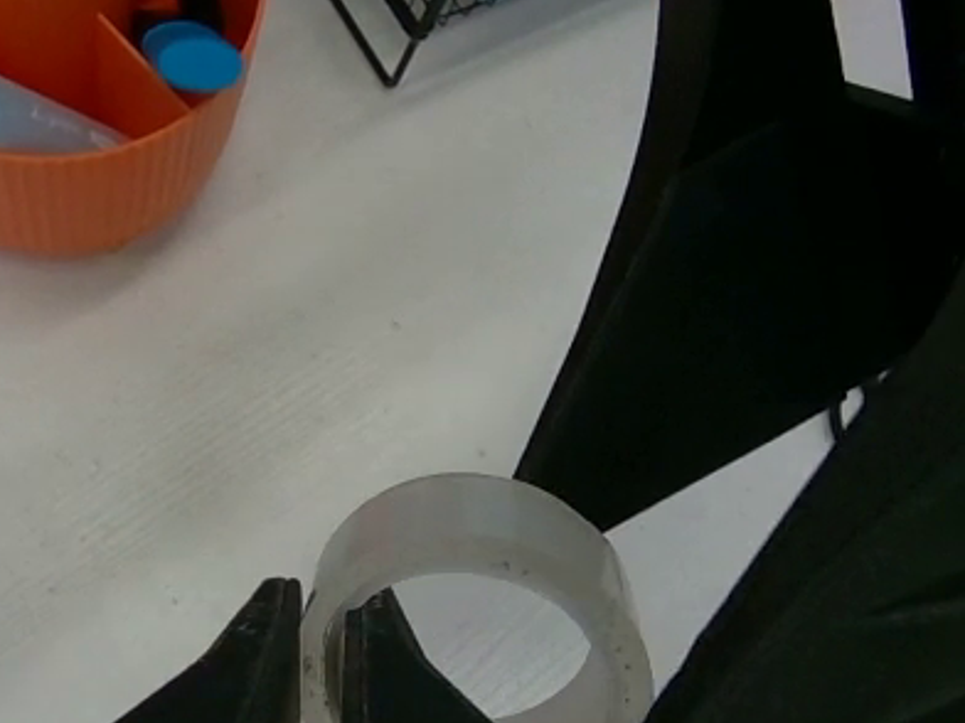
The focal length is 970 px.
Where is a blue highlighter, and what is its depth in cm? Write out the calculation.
Position in the image: (193, 57)
Edges: (166, 80), (213, 33)
Size in pixels = √((213 − 166)² + (80 − 33)²) = 66 px
Physical size ≈ 2.0 cm
Distance from the camera = focal length × physical size / size in pixels = 970 × 2.0 / 66 = 29.4 cm
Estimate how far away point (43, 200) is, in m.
0.31
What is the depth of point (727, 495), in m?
0.43
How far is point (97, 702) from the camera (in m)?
0.34
